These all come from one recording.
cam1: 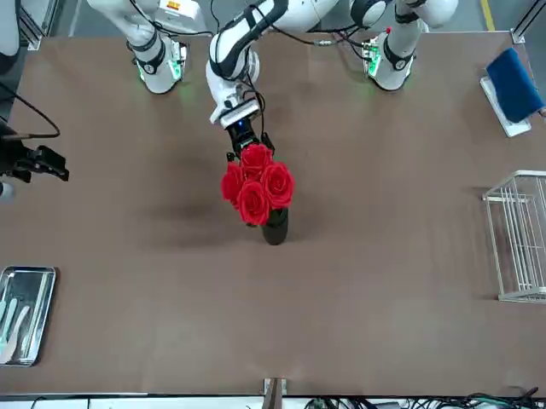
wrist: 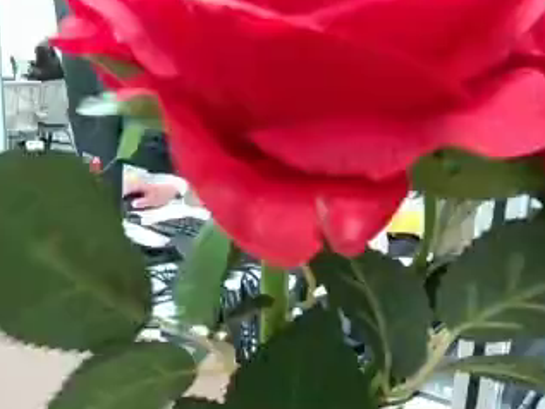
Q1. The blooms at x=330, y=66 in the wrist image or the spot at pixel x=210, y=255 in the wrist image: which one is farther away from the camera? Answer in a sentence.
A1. Between the blooms at x=330, y=66 in the wrist image and the spot at pixel x=210, y=255 in the wrist image, the object deeper in the scene is the spot at pixel x=210, y=255 in the wrist image.

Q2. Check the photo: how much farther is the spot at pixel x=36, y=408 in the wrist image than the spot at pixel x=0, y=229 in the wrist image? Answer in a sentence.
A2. The spot at pixel x=36, y=408 in the wrist image sits deeper in the scene than the spot at pixel x=0, y=229 in the wrist image, by 52.9 centimetres.

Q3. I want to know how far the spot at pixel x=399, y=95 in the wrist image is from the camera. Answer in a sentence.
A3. Judging by eye, the spot at pixel x=399, y=95 in the wrist image is 11.5 centimetres from the camera.

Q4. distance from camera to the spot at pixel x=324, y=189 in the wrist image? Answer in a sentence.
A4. The scene depth at the spot at pixel x=324, y=189 in the wrist image is 11.8 centimetres.

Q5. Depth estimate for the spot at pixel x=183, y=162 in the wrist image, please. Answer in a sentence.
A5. The camera sees the spot at pixel x=183, y=162 in the wrist image at a depth of 11.8 centimetres.

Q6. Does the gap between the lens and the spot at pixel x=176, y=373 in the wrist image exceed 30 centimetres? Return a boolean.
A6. False

